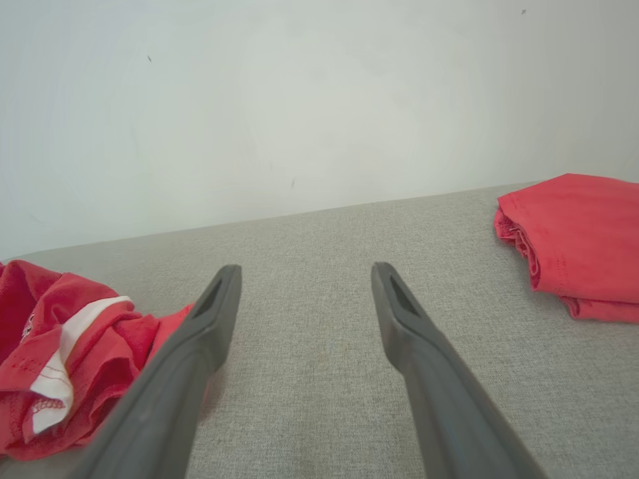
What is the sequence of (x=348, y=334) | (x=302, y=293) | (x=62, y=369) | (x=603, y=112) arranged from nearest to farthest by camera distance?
(x=62, y=369) → (x=348, y=334) → (x=302, y=293) → (x=603, y=112)

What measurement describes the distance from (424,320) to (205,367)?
0.057 m

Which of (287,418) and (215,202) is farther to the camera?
(215,202)

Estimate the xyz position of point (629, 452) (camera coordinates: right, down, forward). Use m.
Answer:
(0.150, 0.102, 0.142)

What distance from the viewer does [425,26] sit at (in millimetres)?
510

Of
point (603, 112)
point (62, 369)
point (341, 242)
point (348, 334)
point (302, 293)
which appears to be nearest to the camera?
point (62, 369)

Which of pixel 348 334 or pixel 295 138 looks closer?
pixel 348 334

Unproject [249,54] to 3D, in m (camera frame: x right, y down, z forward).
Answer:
(-0.112, -0.295, 0.541)

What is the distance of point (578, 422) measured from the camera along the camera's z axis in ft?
0.519

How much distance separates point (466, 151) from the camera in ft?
1.901

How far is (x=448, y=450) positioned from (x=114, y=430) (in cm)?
6.1

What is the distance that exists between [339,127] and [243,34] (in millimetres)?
205

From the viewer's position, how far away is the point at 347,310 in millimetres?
255

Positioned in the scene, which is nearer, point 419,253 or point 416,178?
point 419,253

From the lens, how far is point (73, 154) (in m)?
0.622

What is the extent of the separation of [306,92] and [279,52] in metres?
0.071

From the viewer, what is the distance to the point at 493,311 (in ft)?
0.754

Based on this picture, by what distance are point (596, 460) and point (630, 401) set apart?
4.5 cm

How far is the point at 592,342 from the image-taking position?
196mm

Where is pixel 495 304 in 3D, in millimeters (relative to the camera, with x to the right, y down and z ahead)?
(130, 48, 236)

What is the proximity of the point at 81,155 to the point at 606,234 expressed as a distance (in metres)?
0.788

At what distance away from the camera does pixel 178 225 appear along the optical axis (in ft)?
2.208

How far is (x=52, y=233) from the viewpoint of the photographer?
69.3cm
